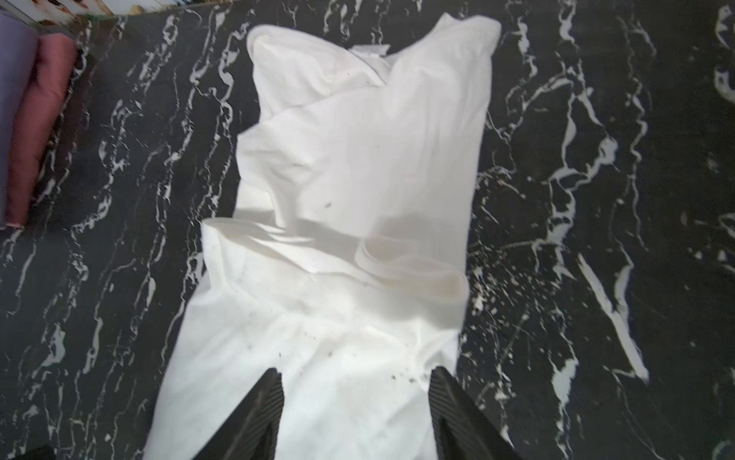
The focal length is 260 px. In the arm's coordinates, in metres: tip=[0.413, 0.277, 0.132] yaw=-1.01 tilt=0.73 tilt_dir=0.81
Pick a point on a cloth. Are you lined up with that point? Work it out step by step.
Cloth: pixel (302, 250)
Going straight down, the gripper lands at: (387, 340)
Offset right in the picture ≈ -0.065 m
Offset up in the picture ≈ 0.063 m
Picture right, in the arm's axes = (cos(yaw), sin(yaw)) = (cos(-1.01), sin(-1.01)) = (0.532, -0.847)
Picture up, in the arm's axes = (-sin(yaw), cos(yaw)) = (0.847, 0.532)
Move = offset right * picture right + offset up * picture up = -0.065 * (0.532, -0.847) + 0.063 * (0.847, 0.532) = (0.019, 0.089) m
New position = tip + move = (0.413, 0.277) + (0.019, 0.089) = (0.432, 0.366) m
Distance to move = sqrt(0.019^2 + 0.089^2) = 0.091 m
Lined up (within 0.02 m)? 0.091 >= 0.02, so no
